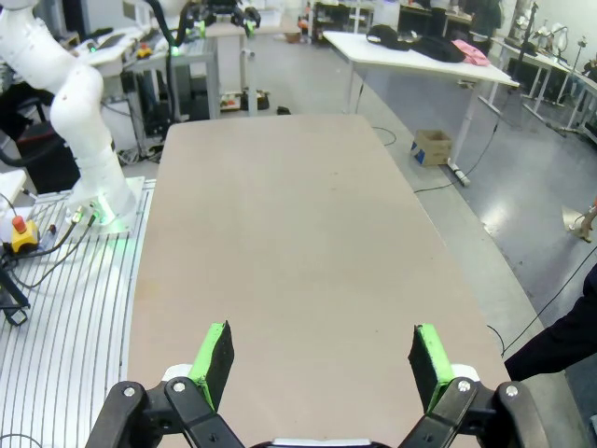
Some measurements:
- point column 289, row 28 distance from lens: 1935 mm
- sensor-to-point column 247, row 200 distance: 715 mm
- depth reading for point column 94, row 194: 776 mm
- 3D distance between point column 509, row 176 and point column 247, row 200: 2654 mm
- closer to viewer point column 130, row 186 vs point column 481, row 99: point column 130, row 186
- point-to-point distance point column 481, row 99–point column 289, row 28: 3076 mm
